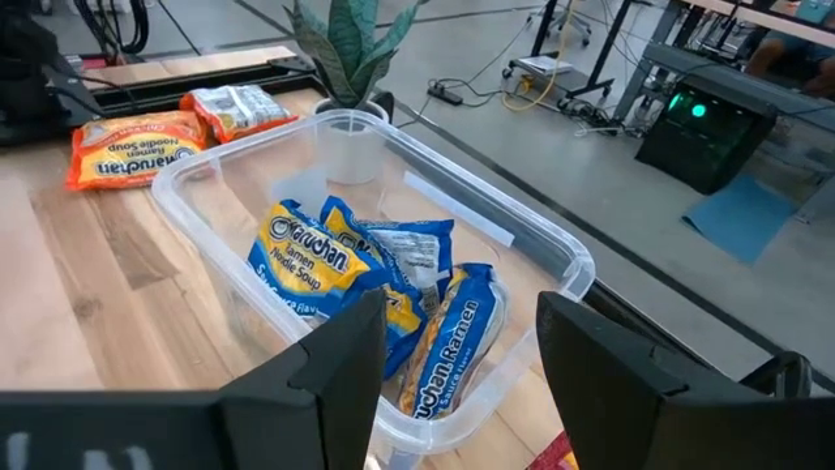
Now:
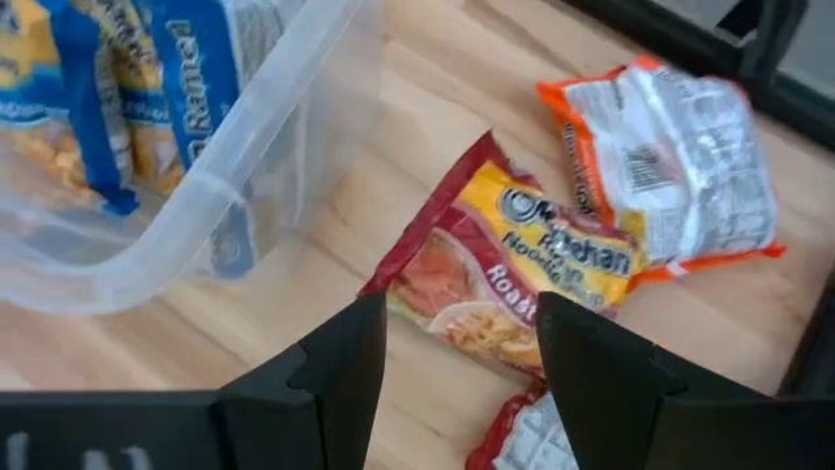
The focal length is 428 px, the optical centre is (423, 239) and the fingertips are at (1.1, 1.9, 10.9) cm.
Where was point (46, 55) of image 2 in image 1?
[343, 285]
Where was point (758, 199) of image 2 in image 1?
out of view
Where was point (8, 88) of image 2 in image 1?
[302, 293]
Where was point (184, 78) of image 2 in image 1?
[456, 328]
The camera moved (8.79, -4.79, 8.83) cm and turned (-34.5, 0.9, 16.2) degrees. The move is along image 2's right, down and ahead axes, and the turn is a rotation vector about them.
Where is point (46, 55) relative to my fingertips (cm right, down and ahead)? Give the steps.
Match in image 1: (343, 285)
Lens distortion: small
Without the rotation = (343, 285) rotated by (34.5, -0.9, -16.2) degrees = (305, 38)
Parallax in x = 305 − 46 = 259 px
Pixels from centre = 305 − 423 = -118 px
Depth = (focal length × move right − pixels from centre × move ahead) ÷ parallax = (428 × 8.79 − (-118) × 8.83) ÷ 259 = (3762.12 − (-1041.94)) ÷ 259 = 4804.06 ÷ 259 = 18.5 cm
Right of the camera ≈ -16.5 cm
Down from the camera ≈ -8.0 cm
Offset = (right, down, depth) − fingertips = (-16.5, -8.0, 18.5) − (1.1, 1.9, 10.9) = (-17.6, -9.9, 7.6) cm
Would closing now pinch that exact spot? no
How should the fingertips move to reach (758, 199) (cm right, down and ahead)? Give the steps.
Match in image 1: out of view, so can't triangulate
Estimated depth ≈ 24.0 cm
Right of the camera ≈ 19.1 cm
Down from the camera ≈ -2.3 cm
Offset = (right, down, depth) − fingertips = (19.1, -2.3, 24.0) − (1.1, 1.9, 10.9) = (18.0, -4.2, 13.1) cm
Would closing now pinch that exact spot? no
